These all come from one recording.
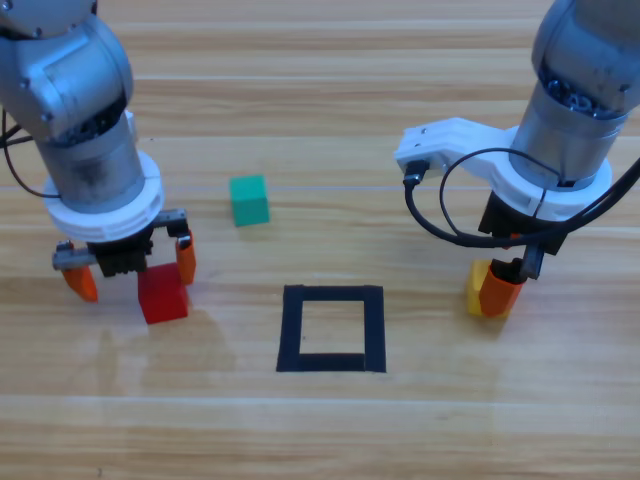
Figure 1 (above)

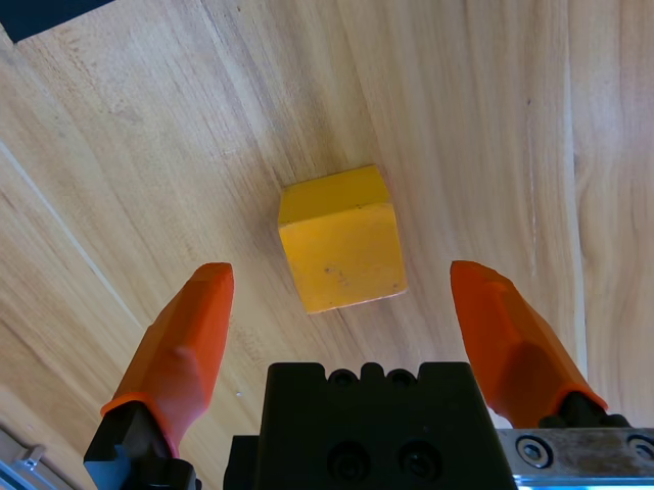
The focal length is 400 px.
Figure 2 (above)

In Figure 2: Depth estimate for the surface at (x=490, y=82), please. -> 154 millimeters
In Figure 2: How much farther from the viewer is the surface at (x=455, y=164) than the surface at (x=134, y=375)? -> 79 millimeters
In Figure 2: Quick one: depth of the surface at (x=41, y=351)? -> 208 millimeters
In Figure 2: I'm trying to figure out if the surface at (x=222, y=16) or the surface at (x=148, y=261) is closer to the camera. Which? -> the surface at (x=222, y=16)
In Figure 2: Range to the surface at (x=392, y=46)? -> 146 millimeters
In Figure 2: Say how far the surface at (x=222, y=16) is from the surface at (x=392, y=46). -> 61 millimeters
